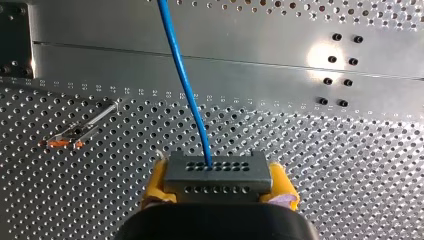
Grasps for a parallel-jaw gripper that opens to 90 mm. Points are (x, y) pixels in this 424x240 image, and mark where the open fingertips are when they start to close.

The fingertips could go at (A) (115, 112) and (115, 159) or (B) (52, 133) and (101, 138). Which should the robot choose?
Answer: B

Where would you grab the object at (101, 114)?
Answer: [[76, 150], [79, 119]]

